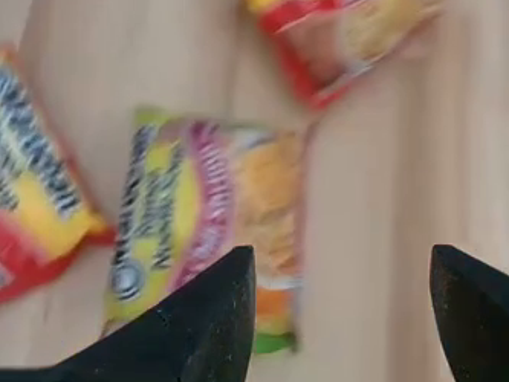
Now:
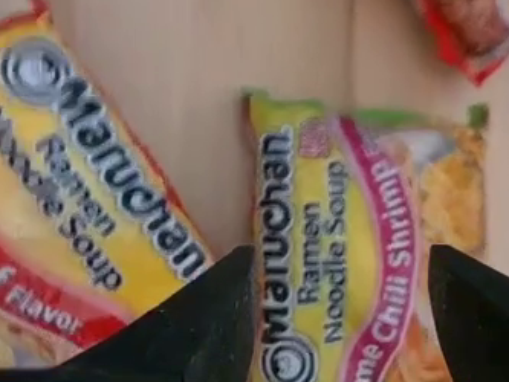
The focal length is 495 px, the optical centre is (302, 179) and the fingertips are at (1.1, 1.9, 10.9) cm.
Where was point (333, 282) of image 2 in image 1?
[162, 223]
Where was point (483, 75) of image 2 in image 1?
[326, 101]
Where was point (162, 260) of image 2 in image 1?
[48, 197]
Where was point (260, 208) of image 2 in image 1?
[128, 173]
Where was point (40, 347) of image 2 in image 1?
out of view
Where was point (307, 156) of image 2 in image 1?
[161, 141]
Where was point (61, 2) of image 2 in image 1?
[32, 49]
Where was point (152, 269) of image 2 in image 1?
[39, 202]
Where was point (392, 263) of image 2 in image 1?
[210, 214]
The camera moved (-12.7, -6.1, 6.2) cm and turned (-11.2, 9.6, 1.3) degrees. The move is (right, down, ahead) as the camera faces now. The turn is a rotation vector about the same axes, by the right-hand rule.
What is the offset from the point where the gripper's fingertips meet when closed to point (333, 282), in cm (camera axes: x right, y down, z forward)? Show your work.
In image 1: (162, 223)
Lens distortion: small
Corrected for the turn = (162, 223) rotated by (11.2, -9.6, -1.3) degrees = (67, 130)
Shift in x = 67 - 333 = -266 px
Pixels from centre = 67 - 302 = -235 px
Depth = (focal length · move right - pixels from centre · move ahead) / shift = (495 · (-12.7) - (-235) · 6.2) / (-266) = (-6286.5 - (-1457)) / (-266) = -4829.5 / (-266) = 18.2 cm
Right of the camera = (x - centre x) · depth / focal length = (333 - 302) · 18.2 / 495 = 1.1 cm
Down from the camera = (y - centre y) · depth / focal length = (282 - 179) · 18.2 / 495 = 3.8 cm
Offset = (right, down, depth) - fingertips = (1.1, 3.8, 18.2) - (1.1, 1.9, 10.9) = (0.0, 1.9, 7.3) cm
Between the fingers? no
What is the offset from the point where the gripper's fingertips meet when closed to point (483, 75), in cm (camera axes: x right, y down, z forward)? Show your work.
In image 1: (326, 101)
Lens distortion: small
Corrected for the turn = (326, 101) rotated by (11.2, -9.6, -1.3) degrees = (239, -3)
Shift in x = 239 - 483 = -244 px
Pixels from centre = 239 - 302 = -63 px
Depth = (focal length · move right - pixels from centre · move ahead) / shift = (495 · (-12.7) - (-63) · 6.2) / (-244) = (-6286.5 - (-390.6)) / (-244) = -5895.9 / (-244) = 24.2 cm
Right of the camera = (x - centre x) · depth / focal length = (483 - 302) · 24.2 / 495 = 8.8 cm
Down from the camera = (y - centre y) · depth / focal length = (75 - 179) · 24.2 / 495 = -5.1 cm
Offset = (right, down, depth) - fingertips = (8.8, -5.1, 24.2) - (1.1, 1.9, 10.9) = (7.7, -7.0, 13.3) cm
Between the fingers? no
